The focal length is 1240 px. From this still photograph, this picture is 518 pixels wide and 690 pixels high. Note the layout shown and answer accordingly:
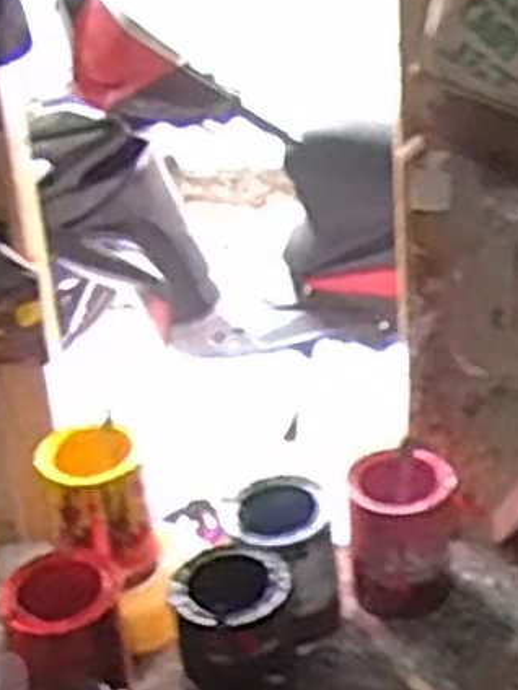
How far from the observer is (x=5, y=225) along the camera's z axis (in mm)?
1249

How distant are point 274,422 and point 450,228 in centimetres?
152.2

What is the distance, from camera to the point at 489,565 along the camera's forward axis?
1.37m

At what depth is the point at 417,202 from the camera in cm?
125.4

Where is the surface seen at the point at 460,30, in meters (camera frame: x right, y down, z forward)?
(0.167, -0.261, 1.009)

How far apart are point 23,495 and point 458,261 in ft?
1.87

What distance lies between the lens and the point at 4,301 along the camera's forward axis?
4.249 ft

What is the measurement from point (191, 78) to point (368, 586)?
3.772 ft

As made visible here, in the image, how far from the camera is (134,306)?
8.918 ft

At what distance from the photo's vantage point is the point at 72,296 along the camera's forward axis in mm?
2690

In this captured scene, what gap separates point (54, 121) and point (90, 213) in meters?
0.28

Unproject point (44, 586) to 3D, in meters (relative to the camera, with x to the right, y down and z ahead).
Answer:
(-0.200, 0.225, 1.199)

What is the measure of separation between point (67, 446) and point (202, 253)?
1275mm

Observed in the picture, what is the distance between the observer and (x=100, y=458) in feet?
4.27

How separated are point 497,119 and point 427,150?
78 mm

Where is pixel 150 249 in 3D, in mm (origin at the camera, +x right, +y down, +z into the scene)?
(-215, -190, 2469)

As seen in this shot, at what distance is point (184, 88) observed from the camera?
218.4cm

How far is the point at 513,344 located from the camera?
136.1 centimetres
